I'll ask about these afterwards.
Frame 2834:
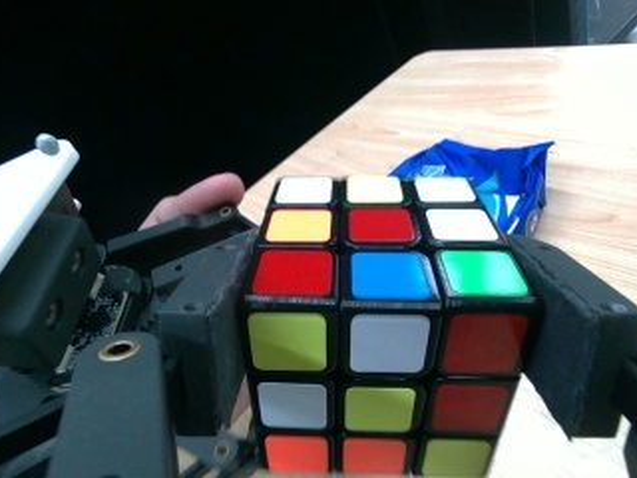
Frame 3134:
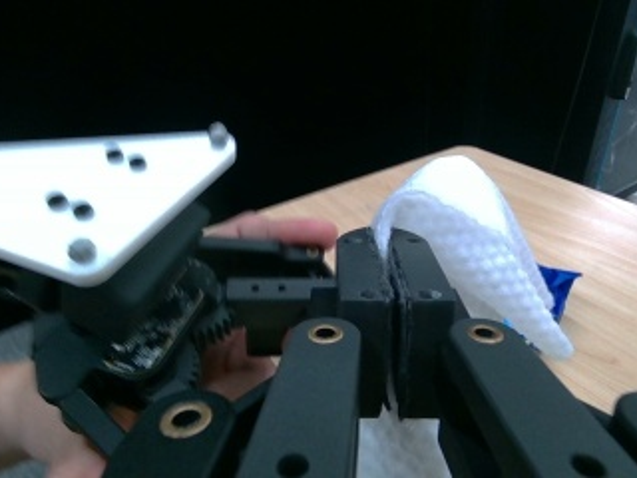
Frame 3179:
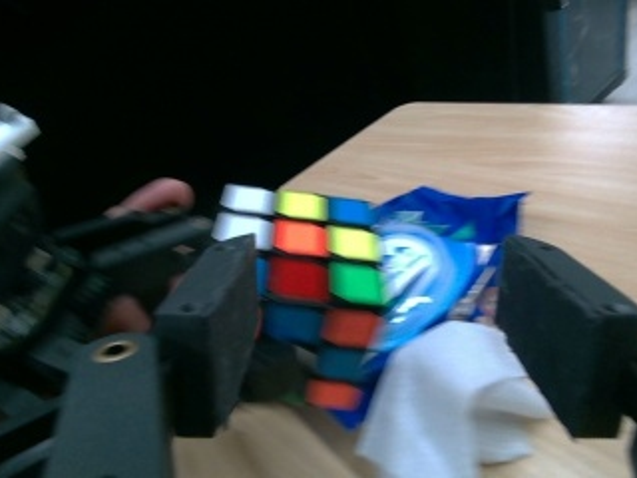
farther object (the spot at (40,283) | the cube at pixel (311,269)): spot at (40,283)
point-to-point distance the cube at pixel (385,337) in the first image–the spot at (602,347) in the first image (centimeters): 3
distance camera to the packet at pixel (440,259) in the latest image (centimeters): 29
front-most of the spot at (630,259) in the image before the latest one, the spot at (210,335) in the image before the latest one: spot at (210,335) in the image before the latest one
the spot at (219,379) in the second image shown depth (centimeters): 20
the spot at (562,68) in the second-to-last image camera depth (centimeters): 120
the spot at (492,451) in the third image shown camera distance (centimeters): 21
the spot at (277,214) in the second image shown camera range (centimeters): 53
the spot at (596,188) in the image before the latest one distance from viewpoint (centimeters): 149
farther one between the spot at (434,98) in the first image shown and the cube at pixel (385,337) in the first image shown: spot at (434,98) in the first image shown
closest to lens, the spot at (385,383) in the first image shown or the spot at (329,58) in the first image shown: spot at (385,383) in the first image shown
